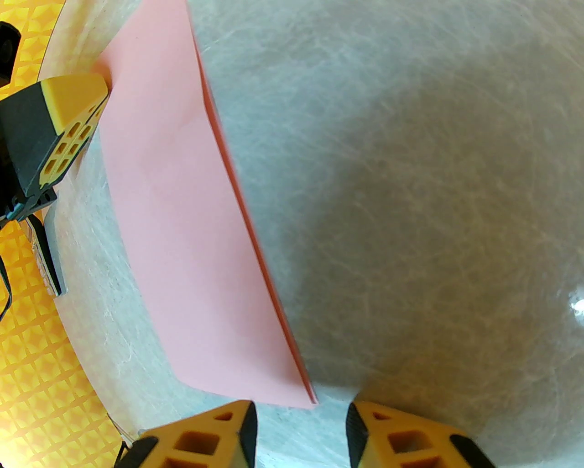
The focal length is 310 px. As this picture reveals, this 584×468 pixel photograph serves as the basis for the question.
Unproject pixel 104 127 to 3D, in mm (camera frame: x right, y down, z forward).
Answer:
(-110, -70, 134)

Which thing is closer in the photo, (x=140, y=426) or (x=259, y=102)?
(x=259, y=102)

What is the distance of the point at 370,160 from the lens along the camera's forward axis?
0.209 ft

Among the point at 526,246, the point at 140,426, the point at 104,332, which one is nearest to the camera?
the point at 526,246

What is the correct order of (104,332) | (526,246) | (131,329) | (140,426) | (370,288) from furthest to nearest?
(140,426) → (104,332) → (131,329) → (370,288) → (526,246)

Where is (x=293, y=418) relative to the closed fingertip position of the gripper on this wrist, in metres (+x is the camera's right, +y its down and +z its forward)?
(-0.004, 0.016, 0.017)

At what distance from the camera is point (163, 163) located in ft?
0.351

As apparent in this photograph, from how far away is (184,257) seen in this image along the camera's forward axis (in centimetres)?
11.4

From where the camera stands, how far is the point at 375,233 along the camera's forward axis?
0.224ft

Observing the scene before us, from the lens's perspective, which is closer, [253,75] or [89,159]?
[253,75]

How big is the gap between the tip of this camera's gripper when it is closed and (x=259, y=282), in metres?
0.042

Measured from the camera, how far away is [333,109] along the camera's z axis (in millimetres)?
65

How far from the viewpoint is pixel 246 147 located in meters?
0.082

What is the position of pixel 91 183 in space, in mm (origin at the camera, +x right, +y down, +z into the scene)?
(-136, -46, 162)

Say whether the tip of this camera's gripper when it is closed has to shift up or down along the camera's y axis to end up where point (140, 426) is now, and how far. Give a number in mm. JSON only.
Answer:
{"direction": "down", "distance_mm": 183}

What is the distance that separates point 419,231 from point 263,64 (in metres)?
0.059

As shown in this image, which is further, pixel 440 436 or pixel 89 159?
pixel 89 159

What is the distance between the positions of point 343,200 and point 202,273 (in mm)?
64

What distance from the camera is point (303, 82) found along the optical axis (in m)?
0.066

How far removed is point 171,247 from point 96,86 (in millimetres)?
99

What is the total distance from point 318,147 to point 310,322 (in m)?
0.048

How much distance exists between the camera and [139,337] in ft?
0.580

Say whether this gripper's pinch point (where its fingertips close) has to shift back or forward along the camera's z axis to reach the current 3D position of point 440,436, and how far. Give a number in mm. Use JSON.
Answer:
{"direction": "back", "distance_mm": 27}

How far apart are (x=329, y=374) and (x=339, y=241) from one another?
0.141 feet

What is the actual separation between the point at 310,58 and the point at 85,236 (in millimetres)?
222

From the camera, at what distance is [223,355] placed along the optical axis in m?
0.119

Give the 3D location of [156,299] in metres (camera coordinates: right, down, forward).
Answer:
(-0.072, 0.024, 0.142)
